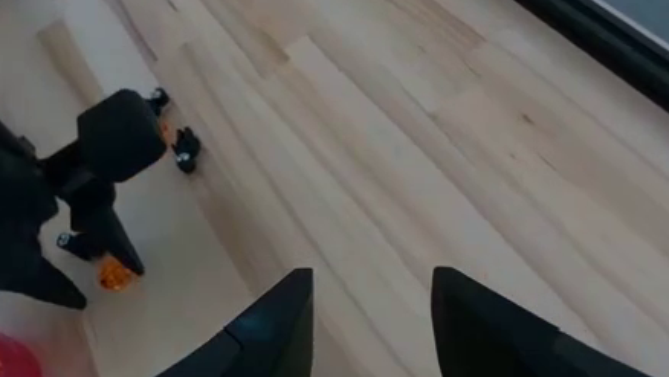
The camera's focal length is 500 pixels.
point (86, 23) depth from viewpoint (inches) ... 18.3
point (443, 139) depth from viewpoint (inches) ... 13.3
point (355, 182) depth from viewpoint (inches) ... 13.2
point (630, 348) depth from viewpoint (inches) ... 10.3
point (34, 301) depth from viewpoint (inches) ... 13.5
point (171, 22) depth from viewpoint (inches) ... 17.4
